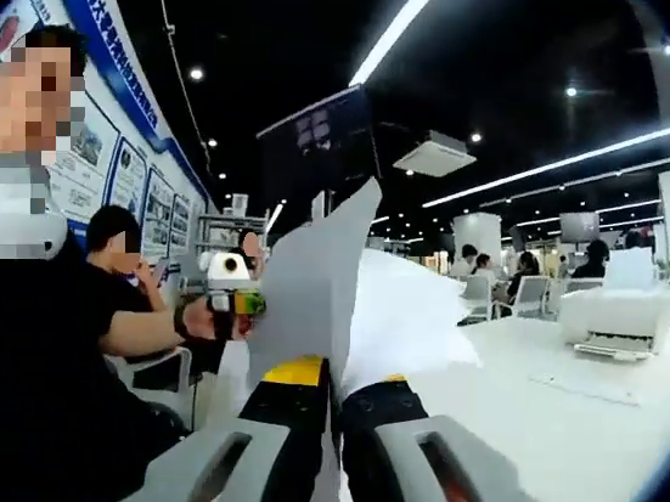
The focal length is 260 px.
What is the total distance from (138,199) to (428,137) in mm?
3329

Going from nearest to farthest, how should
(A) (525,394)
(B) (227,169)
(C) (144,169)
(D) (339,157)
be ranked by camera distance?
(A) (525,394) < (D) (339,157) < (C) (144,169) < (B) (227,169)

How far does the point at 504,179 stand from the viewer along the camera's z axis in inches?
144.46

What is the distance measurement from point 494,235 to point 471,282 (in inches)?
125.93

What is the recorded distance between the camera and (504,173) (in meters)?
3.663

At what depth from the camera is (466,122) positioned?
2.648m

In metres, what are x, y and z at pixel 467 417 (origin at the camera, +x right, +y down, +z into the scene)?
(0.194, 0.246, 0.280)

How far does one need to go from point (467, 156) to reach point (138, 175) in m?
3.840

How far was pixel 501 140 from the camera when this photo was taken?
2834mm

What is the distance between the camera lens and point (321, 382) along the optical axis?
9.1 centimetres

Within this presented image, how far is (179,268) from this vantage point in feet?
11.172

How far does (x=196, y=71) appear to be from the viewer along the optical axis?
1.960 m

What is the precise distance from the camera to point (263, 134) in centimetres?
105.1

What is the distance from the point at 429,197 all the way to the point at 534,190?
239.8 centimetres

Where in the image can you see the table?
(550, 426)

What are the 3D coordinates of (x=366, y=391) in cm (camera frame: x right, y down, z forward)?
(1.1, 5.1, 8.2)

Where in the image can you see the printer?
(618, 308)

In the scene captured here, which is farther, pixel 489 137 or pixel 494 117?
pixel 489 137

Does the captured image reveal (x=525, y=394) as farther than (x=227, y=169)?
No
